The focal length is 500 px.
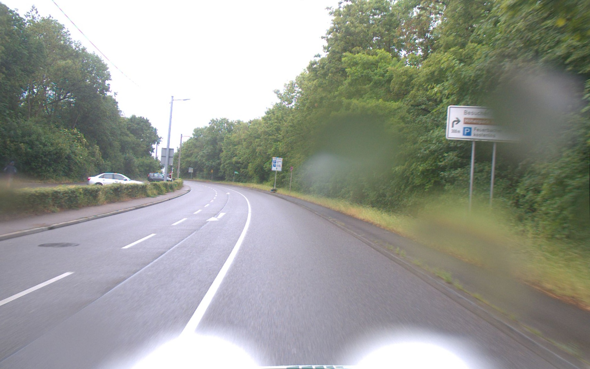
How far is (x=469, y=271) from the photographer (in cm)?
832

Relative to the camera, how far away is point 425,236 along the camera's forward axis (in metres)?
12.5

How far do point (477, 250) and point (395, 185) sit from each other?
13.1 meters

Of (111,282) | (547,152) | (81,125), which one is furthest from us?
(81,125)

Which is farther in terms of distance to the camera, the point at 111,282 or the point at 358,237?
the point at 358,237

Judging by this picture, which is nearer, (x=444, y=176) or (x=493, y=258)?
(x=493, y=258)

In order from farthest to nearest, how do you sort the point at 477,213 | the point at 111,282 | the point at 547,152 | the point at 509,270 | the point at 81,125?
the point at 81,125
the point at 477,213
the point at 547,152
the point at 509,270
the point at 111,282

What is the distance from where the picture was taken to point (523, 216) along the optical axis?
13.9m

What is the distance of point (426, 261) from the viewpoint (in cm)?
874

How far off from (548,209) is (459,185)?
632cm

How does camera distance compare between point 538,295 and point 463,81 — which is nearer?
point 538,295

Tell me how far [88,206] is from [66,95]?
50.4 metres

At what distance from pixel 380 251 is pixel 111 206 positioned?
55.7ft

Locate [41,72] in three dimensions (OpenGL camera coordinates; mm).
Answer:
(-24822, 9956, -47584)

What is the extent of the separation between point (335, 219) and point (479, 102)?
6.92 m

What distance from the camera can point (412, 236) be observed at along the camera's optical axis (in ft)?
44.3

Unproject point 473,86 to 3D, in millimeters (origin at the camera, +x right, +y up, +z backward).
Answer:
(5962, 3085, -16997)

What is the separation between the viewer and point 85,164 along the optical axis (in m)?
63.6

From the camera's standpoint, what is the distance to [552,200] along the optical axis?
11.4 m

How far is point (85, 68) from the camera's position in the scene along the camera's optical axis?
218ft

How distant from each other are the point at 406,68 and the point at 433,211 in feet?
21.4

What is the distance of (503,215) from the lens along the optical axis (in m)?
14.3

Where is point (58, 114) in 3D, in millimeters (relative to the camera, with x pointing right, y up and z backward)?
(-32644, 8628, -67234)
